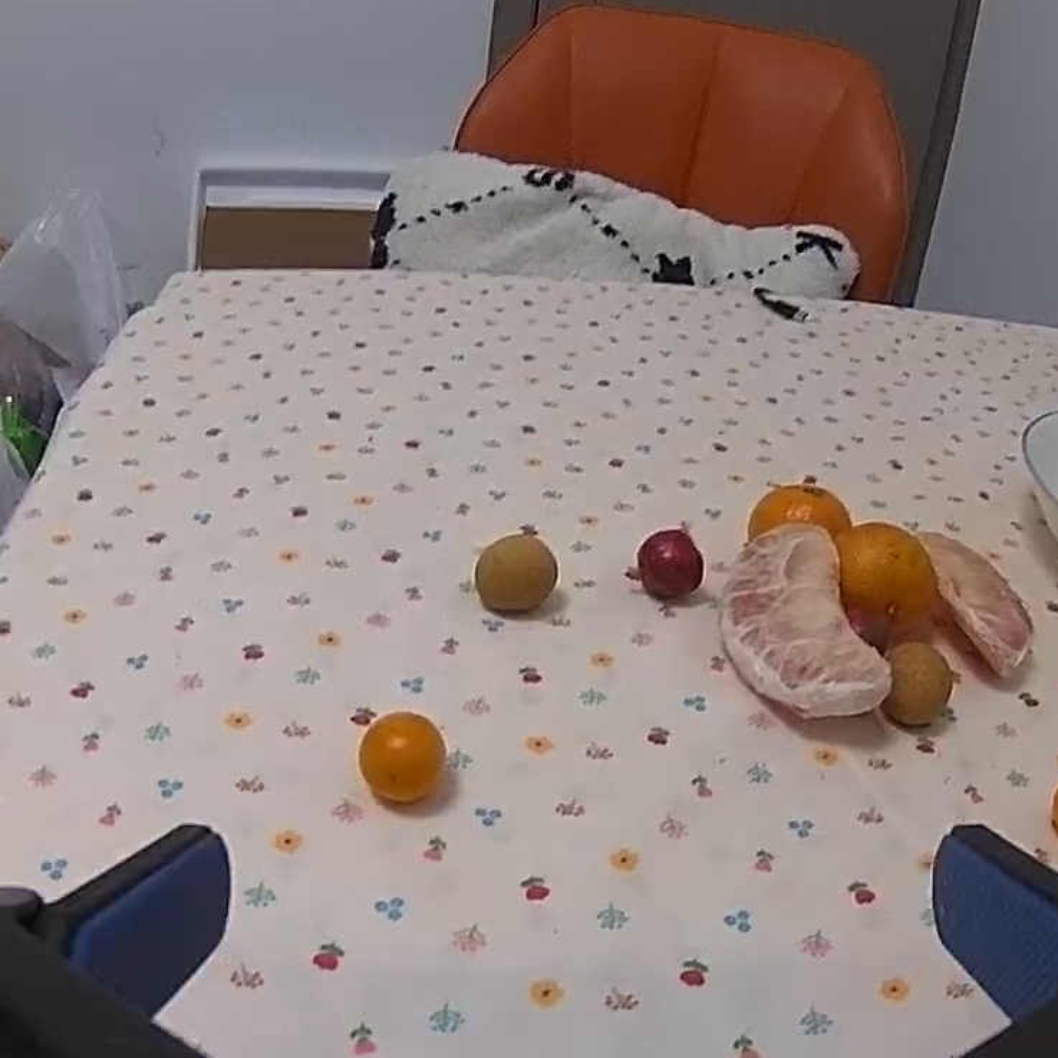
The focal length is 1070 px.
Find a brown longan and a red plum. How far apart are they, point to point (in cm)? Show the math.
Brown longan: at (517, 573), depth: about 35.9 cm
Red plum: at (669, 563), depth: about 37.6 cm
Difference in the image plane: about 5.2 cm
Depth difference = 37.6 - 35.9 = 1.7 cm
Straight-line distance = sqrt(difference in the image plane^2 + depth difference^2) = sqrt(5.2^2 + 1.7^2) = 5.5 cm
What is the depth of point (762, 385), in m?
0.568
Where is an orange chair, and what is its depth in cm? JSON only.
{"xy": [698, 147], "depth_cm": 109.7}
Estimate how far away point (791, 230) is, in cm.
101.3
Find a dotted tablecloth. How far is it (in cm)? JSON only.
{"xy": [339, 484], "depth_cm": 42.4}
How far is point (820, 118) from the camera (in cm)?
103.7
